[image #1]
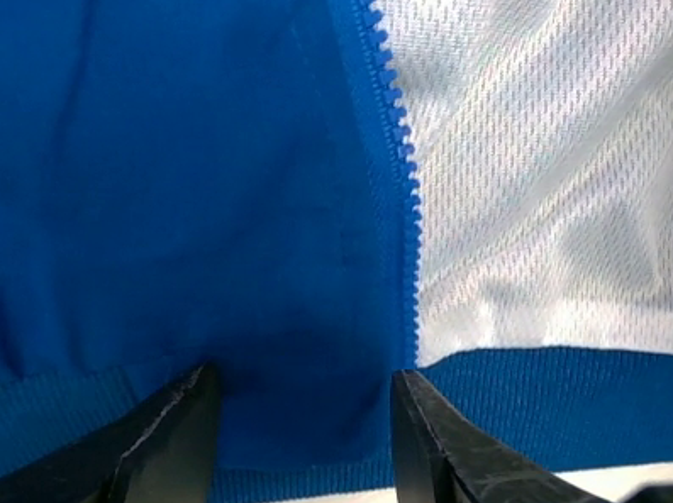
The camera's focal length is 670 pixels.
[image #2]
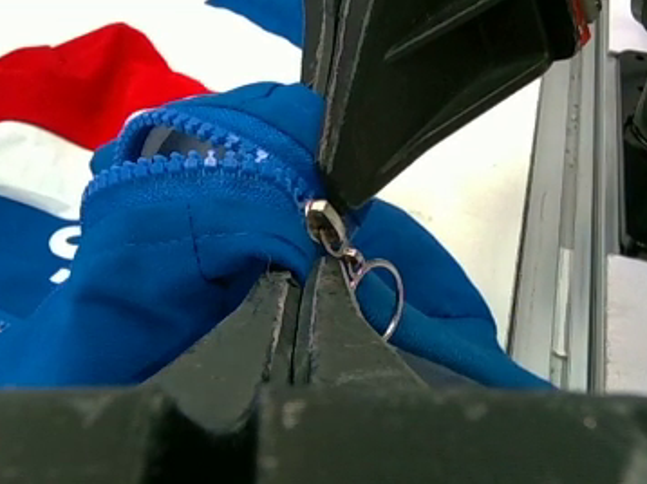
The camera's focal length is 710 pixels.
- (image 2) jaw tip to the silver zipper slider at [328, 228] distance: 1 centimetre
